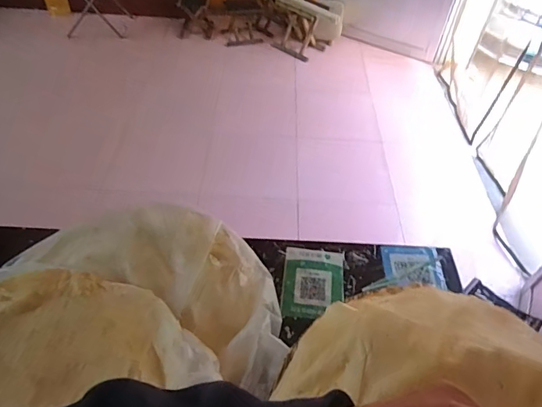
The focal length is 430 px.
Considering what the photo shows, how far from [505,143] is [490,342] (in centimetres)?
185.1

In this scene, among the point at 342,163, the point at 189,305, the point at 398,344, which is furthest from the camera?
the point at 342,163

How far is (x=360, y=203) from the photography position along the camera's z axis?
223.4cm

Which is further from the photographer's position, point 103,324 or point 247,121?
point 247,121

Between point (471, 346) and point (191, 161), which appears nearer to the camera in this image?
point (471, 346)

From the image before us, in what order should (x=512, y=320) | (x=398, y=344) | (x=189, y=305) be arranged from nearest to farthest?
1. (x=398, y=344)
2. (x=512, y=320)
3. (x=189, y=305)

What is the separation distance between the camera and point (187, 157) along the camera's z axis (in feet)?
7.996

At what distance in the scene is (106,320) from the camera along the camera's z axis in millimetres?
781

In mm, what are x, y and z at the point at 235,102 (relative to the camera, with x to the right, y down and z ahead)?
(-208, -596, 2520)

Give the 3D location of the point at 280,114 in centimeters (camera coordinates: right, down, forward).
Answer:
(5.1, -50.6, 243.4)

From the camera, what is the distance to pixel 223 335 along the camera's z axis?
778 mm

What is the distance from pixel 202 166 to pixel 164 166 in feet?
0.704

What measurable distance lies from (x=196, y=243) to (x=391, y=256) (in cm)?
45.7

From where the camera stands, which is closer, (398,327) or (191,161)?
(398,327)

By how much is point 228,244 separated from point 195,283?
0.106 meters

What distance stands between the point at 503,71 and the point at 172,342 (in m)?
2.246

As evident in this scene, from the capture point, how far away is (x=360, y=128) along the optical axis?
2610 millimetres

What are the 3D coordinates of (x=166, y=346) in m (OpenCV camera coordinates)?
(-0.176, 0.242, 0.719)

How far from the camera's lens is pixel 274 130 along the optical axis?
237.0 cm

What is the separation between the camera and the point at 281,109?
2.443 meters

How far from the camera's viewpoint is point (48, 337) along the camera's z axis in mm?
773

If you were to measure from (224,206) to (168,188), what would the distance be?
1.592 ft

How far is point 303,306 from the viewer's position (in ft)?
2.973
